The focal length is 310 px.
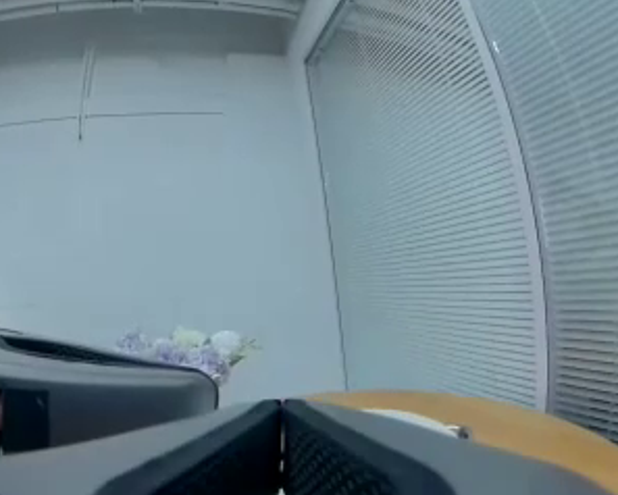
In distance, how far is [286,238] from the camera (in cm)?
154.0

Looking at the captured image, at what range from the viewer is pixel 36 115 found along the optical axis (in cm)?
129.1

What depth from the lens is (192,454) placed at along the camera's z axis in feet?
0.224

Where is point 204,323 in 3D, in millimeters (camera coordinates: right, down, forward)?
(-475, 354, 1383)

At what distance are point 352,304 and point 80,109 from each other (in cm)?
175.8

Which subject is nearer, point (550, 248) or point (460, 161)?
point (550, 248)

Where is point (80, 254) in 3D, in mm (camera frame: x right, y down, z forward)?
(-1087, 47, 1285)

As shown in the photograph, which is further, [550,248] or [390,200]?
[390,200]

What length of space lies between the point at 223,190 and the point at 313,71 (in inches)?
32.50

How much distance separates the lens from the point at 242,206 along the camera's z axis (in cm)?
151.5

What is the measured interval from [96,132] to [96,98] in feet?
0.719

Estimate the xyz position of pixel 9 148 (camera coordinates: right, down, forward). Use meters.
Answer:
(-1.612, -0.516, 1.229)

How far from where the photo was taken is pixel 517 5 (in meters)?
0.573

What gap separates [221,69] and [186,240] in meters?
1.032

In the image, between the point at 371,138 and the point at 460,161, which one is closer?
the point at 460,161

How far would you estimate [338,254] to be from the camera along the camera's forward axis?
1.508 meters

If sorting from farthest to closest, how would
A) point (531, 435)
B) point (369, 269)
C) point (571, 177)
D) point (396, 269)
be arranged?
point (369, 269), point (396, 269), point (571, 177), point (531, 435)

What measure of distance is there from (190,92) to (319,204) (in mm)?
959

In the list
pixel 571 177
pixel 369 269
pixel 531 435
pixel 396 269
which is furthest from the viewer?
pixel 369 269

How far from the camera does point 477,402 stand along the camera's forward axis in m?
0.677

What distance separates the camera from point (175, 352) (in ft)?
1.192

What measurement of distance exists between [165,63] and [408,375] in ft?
6.541

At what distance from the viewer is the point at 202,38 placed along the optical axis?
5.361ft
